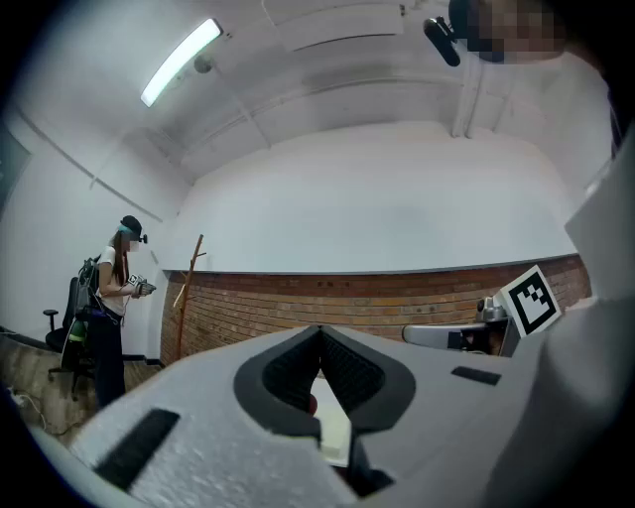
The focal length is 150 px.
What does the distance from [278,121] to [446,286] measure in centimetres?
232.3

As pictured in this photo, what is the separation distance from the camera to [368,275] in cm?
94.4

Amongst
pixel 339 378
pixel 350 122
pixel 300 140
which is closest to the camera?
pixel 339 378

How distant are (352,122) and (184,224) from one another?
2.680 metres

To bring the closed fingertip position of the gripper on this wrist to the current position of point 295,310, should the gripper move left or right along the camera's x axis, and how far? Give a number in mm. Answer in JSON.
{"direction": "left", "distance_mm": 162}

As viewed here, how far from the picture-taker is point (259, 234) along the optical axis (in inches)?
46.51

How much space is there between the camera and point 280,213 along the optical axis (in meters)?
1.193

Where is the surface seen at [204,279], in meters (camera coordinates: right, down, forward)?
(-1.254, 0.308, 1.437)

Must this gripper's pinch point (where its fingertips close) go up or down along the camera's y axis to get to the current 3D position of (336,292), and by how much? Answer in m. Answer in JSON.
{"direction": "down", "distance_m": 0.215}

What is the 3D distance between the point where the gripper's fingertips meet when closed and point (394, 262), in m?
0.806

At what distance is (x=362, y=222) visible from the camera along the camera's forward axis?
94.0cm

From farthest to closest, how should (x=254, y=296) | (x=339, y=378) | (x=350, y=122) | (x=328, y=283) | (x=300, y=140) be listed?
(x=300, y=140)
(x=350, y=122)
(x=254, y=296)
(x=328, y=283)
(x=339, y=378)

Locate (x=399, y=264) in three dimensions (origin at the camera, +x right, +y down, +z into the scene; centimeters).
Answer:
(46.3, 7.1, 77.9)

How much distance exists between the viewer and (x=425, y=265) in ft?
2.394

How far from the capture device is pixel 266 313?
1.070 meters

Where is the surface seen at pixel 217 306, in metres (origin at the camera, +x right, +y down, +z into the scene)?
(-0.957, 0.525, 1.247)

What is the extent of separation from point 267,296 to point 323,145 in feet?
5.182

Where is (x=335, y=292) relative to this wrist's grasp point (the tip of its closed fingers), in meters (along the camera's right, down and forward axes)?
(0.118, 0.216, 0.862)

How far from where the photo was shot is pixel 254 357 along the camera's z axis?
0.062m

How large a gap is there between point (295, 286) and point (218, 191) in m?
1.706

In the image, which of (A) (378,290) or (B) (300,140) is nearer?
(A) (378,290)

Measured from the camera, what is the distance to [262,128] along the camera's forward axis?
5.006 ft

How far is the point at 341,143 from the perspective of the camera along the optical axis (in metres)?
1.324

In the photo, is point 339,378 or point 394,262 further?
point 394,262

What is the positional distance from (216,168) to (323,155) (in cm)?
200.9

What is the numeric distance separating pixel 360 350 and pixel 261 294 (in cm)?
120.5

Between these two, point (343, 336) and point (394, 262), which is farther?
point (394, 262)
